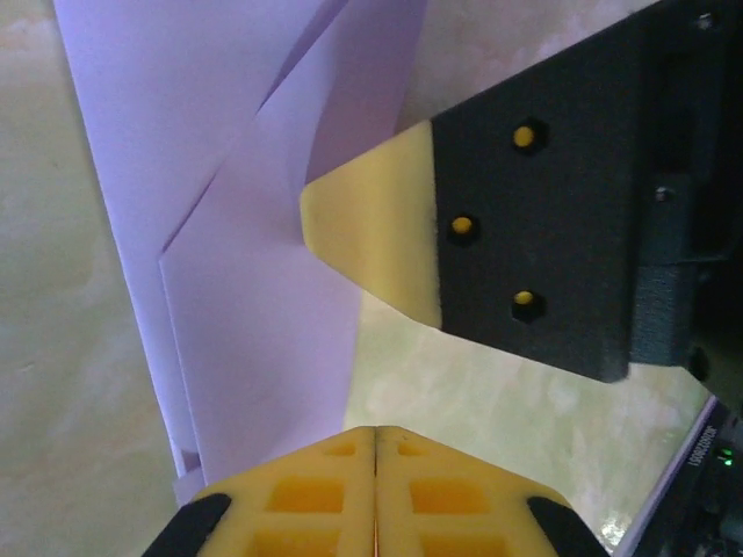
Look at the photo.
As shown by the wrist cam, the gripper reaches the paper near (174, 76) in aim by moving up.
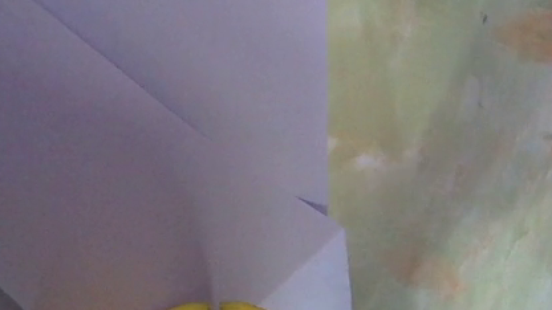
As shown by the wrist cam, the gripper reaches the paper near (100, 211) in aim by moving up.
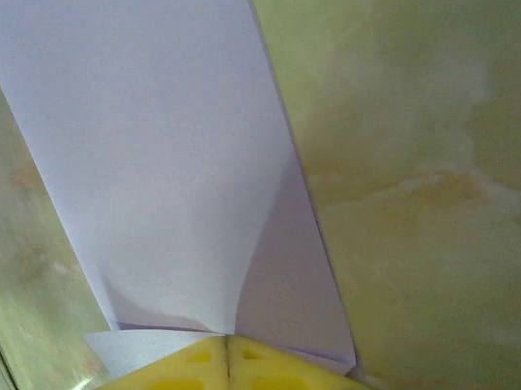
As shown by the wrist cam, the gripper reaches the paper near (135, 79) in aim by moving up.
